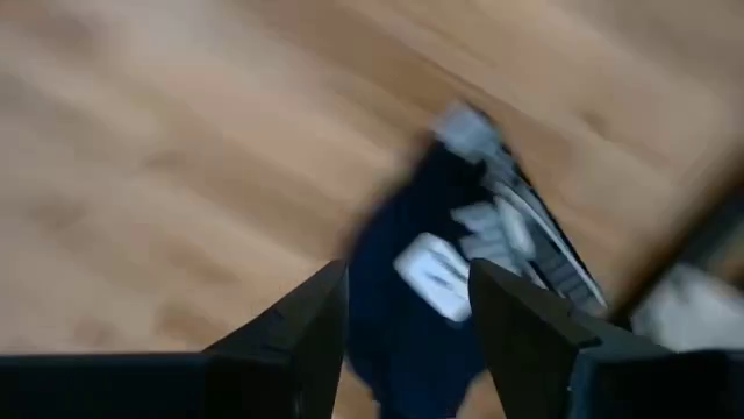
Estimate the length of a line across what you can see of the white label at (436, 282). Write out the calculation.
True size ≈ 3.8 cm
Edge pixels: (422, 297), (462, 257)
Apparent size = √((462 - 422)² + (297 - 257)²) = 57 px
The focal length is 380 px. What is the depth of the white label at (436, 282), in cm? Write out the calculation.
Depth = focal length × true size / apparent size = 380 × 3.8 / 57 = 25.3 cm
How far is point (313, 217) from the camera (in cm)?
27.3
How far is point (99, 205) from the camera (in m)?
0.285
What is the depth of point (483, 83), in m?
0.234
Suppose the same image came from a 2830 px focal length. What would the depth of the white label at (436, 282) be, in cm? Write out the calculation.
Depth = focal length × true size / apparent size = 2830 × 3.8 / 57 = 188.7 cm
